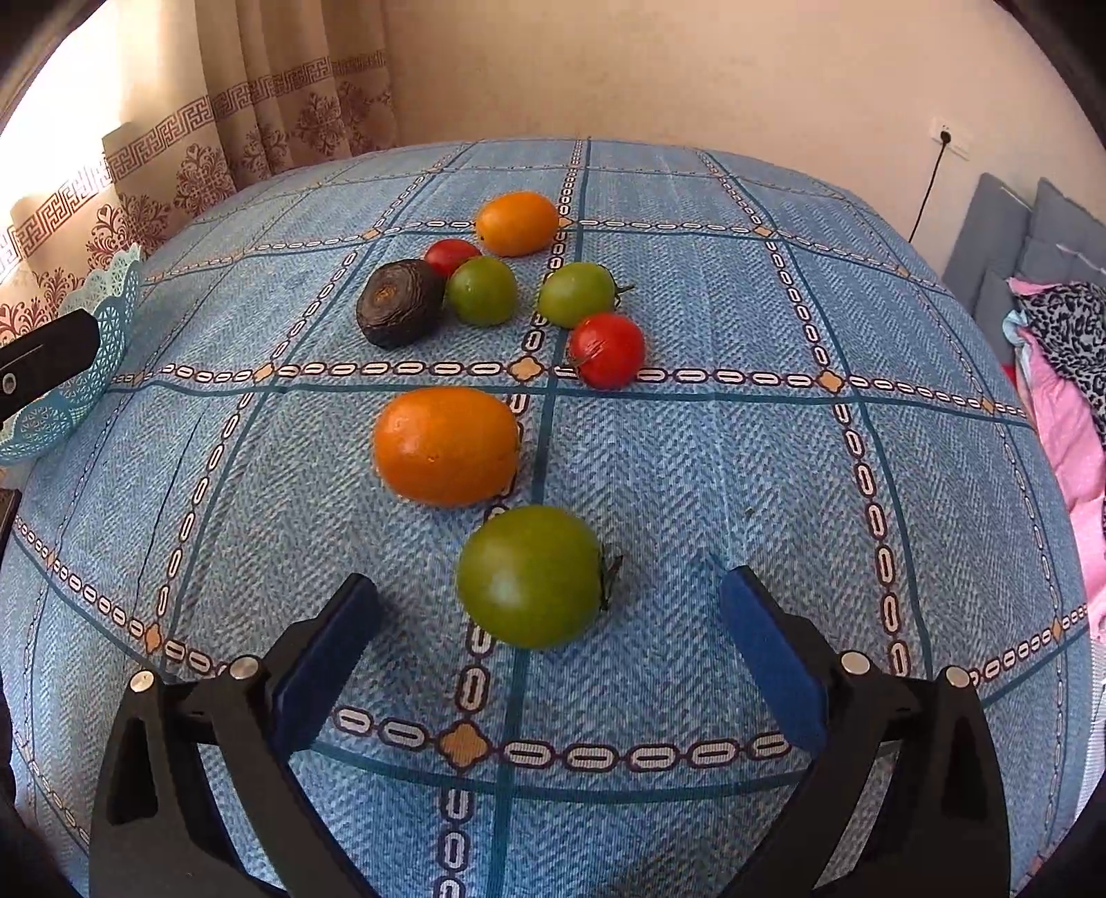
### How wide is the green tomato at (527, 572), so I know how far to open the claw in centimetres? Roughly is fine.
3 centimetres

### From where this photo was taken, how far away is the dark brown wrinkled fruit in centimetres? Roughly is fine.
16 centimetres

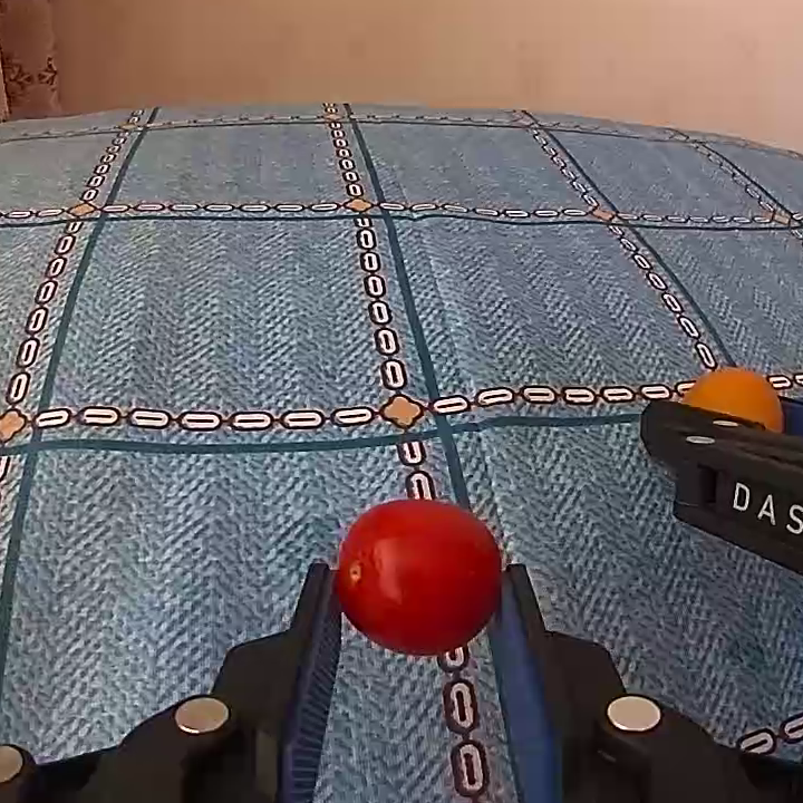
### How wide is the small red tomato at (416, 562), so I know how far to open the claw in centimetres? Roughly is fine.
3 centimetres

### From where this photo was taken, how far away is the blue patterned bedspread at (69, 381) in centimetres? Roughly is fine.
20 centimetres

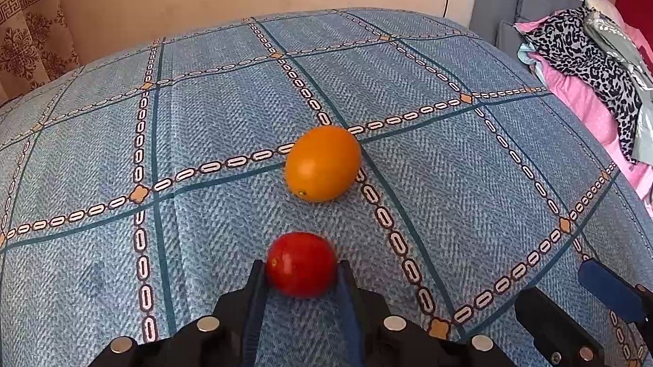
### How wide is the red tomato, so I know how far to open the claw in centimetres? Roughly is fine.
3 centimetres

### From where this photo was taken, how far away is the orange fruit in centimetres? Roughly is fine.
13 centimetres

